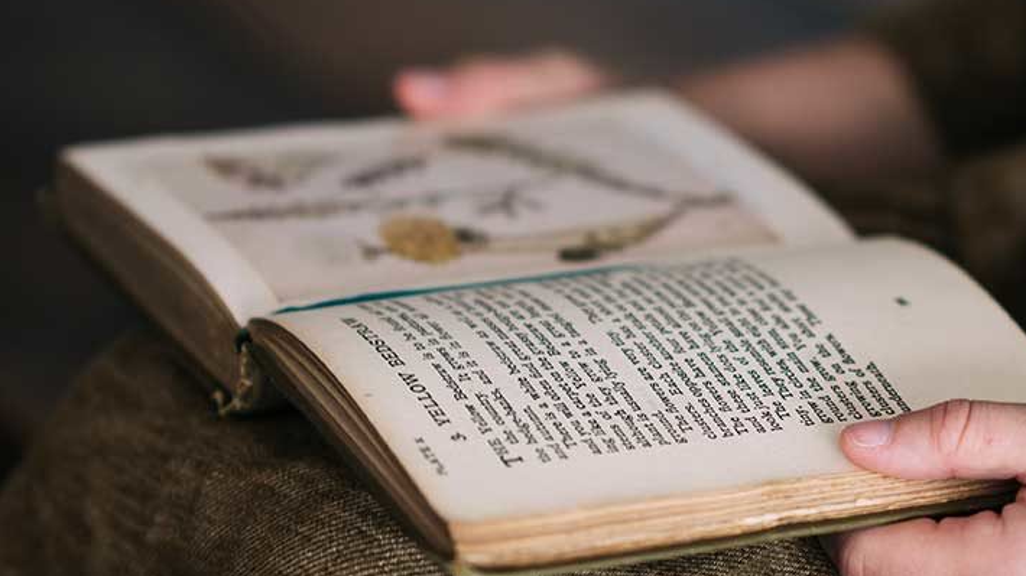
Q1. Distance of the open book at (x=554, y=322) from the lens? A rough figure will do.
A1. It's roughly 20 inches from the lens.

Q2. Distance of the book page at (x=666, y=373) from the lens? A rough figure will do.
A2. It's roughly 20 inches from the lens.

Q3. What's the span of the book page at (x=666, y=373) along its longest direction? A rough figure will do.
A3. Best guess, 5 inches.

